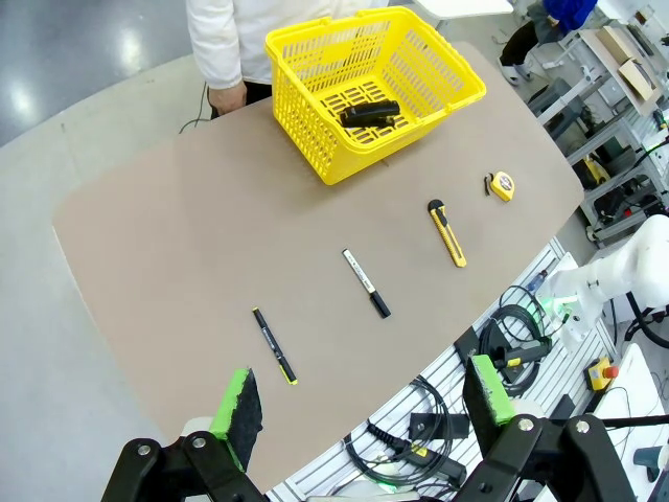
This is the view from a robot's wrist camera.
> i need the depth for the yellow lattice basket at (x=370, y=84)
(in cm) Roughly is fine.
79 cm
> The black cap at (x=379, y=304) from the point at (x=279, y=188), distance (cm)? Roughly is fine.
27 cm
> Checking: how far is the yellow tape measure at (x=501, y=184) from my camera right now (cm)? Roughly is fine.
79 cm
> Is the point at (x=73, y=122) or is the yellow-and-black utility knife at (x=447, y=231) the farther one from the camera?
The point at (x=73, y=122)
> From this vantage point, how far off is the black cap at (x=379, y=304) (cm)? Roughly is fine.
64 cm
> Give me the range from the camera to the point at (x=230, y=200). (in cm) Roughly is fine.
63 cm
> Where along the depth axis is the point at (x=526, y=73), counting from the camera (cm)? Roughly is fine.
258 cm
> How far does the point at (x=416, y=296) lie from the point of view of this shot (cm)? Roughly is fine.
67 cm
